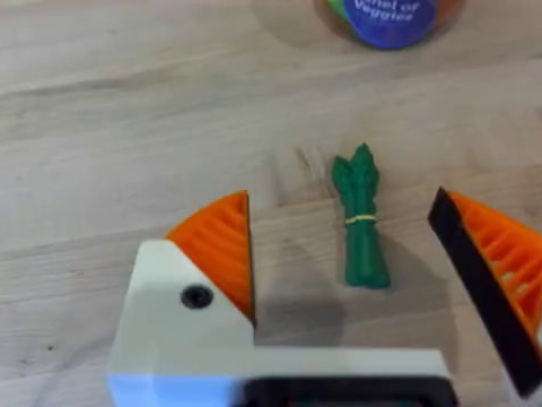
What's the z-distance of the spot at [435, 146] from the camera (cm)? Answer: About 23.3 cm.
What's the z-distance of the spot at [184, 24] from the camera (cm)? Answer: About 18.9 cm.
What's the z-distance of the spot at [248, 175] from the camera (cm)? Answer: About 22.2 cm.
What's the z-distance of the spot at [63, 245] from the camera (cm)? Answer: About 22.0 cm.
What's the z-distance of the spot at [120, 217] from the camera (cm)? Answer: About 22.0 cm.
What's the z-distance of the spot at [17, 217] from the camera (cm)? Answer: About 21.0 cm.
